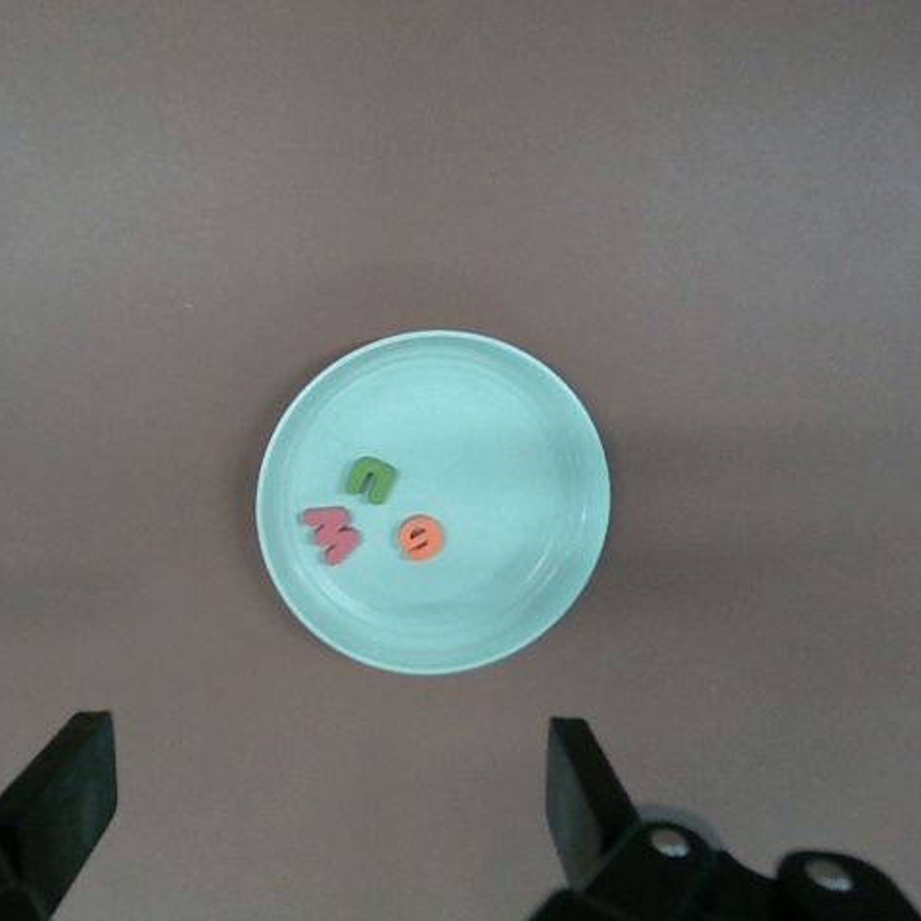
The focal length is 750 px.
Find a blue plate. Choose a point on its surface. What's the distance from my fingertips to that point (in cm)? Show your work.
Where the fingertips would meet: pixel (337, 734), depth ≈ 16.4 cm
Blue plate: pixel (494, 449), depth ≈ 42.8 cm
Forward = object depth − fingertip depth = 42.8 − 16.4 = 26.4 cm
Right of the fingertips ≈ 7.3 cm
Down from the fingertips ≈ -6.8 cm
Distance = √(forward² + right² + down²) = √(26.4² + 7.3² + (-6.8)²) = 28.2 cm
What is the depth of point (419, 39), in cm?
38.8
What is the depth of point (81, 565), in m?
0.435
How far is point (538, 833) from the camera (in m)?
0.488
